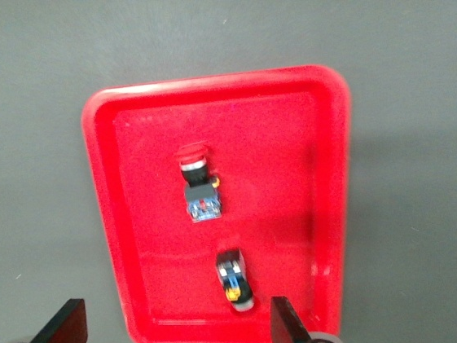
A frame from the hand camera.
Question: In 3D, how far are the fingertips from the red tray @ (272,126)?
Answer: 23.0 cm

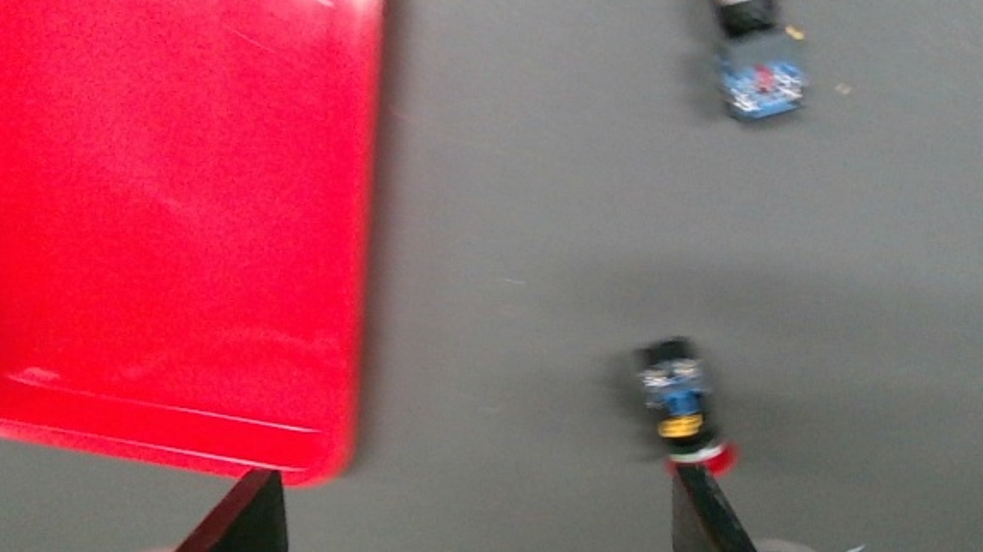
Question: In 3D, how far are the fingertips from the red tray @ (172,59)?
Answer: 33.9 cm

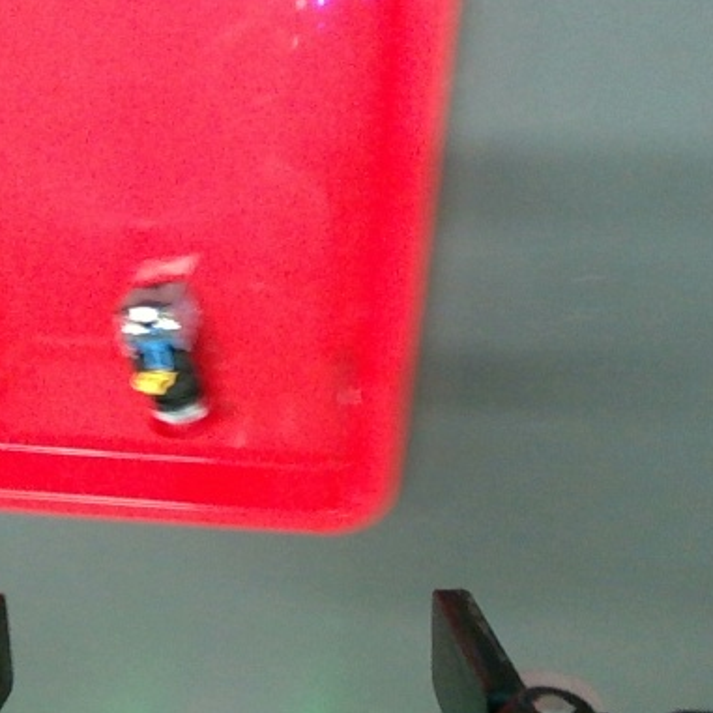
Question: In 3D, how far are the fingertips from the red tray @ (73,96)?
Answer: 26.3 cm

